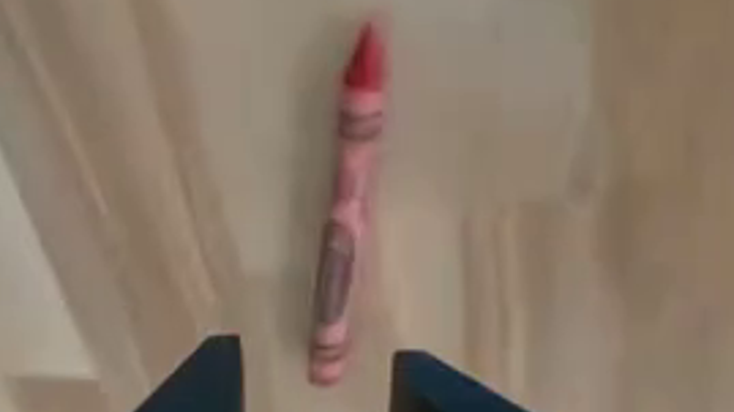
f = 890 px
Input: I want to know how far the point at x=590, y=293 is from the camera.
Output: 19.8 centimeters
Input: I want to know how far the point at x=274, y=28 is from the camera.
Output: 17.5 centimeters
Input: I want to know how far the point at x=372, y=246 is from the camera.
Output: 20.2 centimeters
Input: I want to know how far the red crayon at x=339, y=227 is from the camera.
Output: 20.0 centimeters
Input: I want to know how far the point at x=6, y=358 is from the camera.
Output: 24.7 centimeters
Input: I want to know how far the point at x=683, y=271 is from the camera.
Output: 19.1 centimeters
